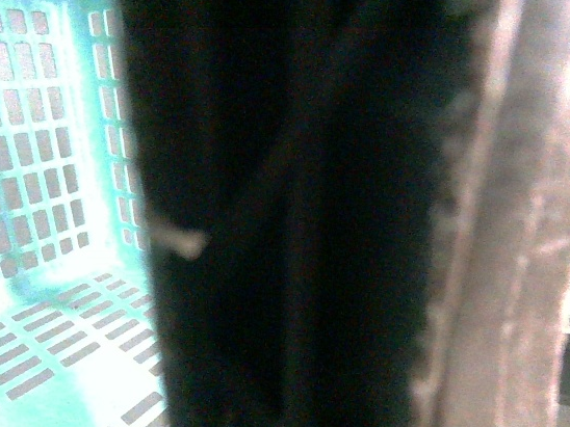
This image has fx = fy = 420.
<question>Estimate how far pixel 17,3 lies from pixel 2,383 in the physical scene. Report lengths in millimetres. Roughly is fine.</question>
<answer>About 219 mm.</answer>
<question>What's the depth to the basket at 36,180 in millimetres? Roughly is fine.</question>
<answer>About 282 mm.</answer>
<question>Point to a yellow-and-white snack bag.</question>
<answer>Not found.</answer>
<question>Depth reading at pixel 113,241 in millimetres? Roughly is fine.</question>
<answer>About 320 mm.</answer>
